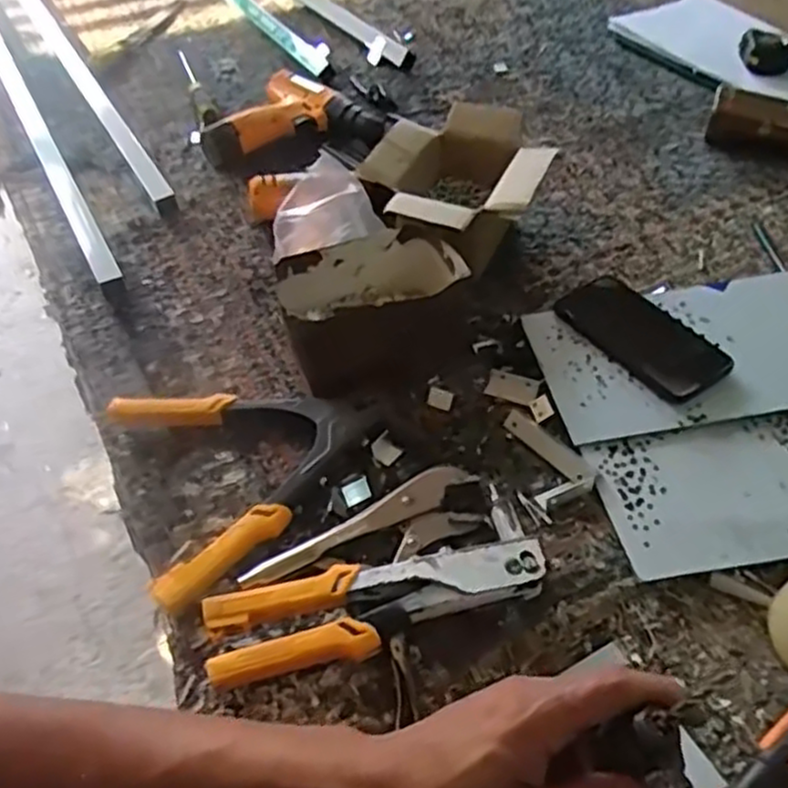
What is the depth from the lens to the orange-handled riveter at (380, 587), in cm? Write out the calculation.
Opposite edges: (204, 667), (539, 542)
Real size across the line of sight ≈ 26.0 cm
Apparent size = √((539 − 204)² + (667 − 542)²) = 358 px
Focal length ≈ 730 px
Distance = focal length × real size / apparent size = 730 × 26.0 / 358 = 53.0 cm
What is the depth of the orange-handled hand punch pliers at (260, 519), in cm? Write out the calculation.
Opposite edges: (109, 416), (379, 416)
Real size across the line of sight ≈ 23.1 cm
Apparent size = 379 − 109 = 270 px
Distance = focal length × real size / apparent size = 730 × 23.1 / 270 = 62.5 cm
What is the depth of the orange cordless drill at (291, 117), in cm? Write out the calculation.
Opposite edges: (202, 149), (387, 118)
Real size across the line of sight ≈ 25.2 cm
Apparent size = √((387 − 202)² + (149 − 118)²) = 188 px
Distance = focal length × real size / apparent size = 730 × 25.2 / 188 = 97.9 cm
